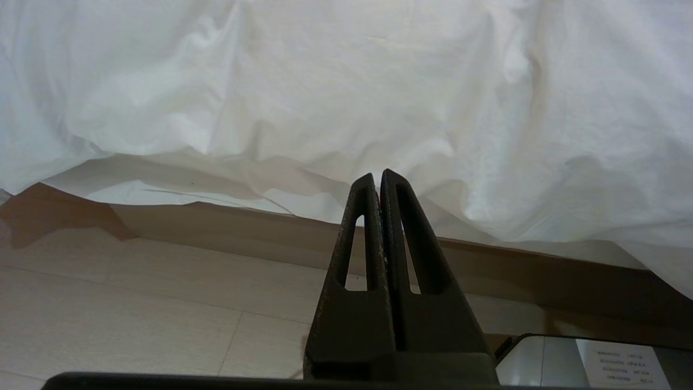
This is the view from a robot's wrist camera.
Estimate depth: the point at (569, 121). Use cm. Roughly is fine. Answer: 30 cm
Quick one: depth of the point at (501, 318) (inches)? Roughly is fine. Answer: 29 in
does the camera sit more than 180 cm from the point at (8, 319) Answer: No
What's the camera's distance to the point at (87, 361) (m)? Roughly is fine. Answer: 0.68 m
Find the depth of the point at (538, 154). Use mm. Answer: 310 mm
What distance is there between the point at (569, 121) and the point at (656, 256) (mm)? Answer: 191 mm
